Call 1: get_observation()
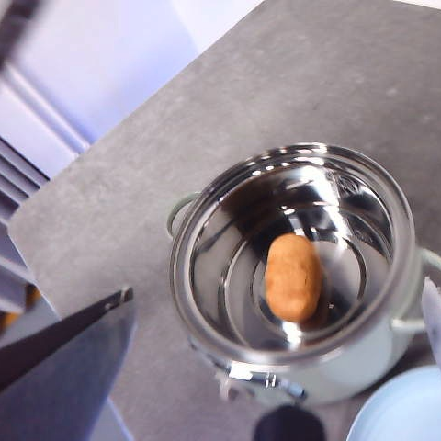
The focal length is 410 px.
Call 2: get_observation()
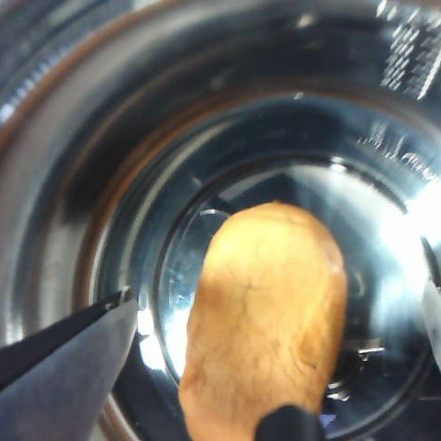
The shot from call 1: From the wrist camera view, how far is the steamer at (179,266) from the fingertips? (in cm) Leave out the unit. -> 29.6
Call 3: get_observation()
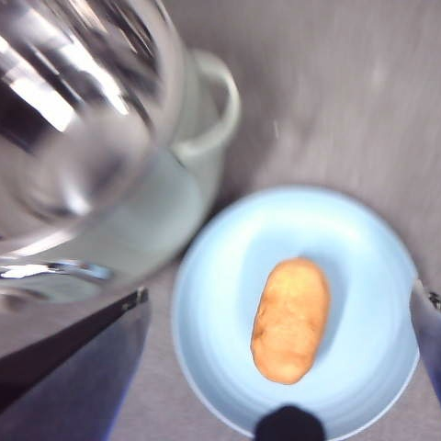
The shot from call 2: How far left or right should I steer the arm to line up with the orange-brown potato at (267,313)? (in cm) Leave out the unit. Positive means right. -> -0.5
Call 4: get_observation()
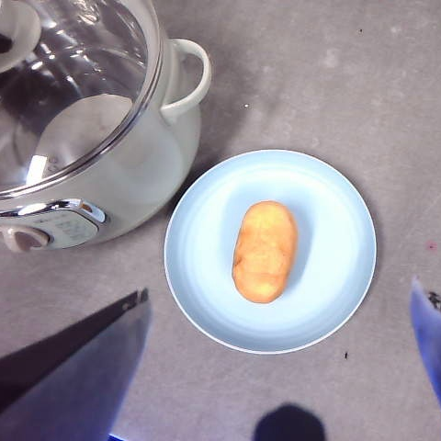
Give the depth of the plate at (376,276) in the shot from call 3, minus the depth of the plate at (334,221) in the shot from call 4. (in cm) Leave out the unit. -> -6.1
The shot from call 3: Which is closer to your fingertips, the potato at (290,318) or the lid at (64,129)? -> potato
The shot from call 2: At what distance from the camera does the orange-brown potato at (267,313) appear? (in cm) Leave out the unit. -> 12.8
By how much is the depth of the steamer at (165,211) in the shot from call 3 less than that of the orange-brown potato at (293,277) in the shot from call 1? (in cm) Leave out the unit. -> 9.9
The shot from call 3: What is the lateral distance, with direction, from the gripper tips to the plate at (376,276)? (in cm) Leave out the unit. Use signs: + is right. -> 8.0
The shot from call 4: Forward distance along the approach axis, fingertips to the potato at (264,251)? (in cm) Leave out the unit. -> 20.6
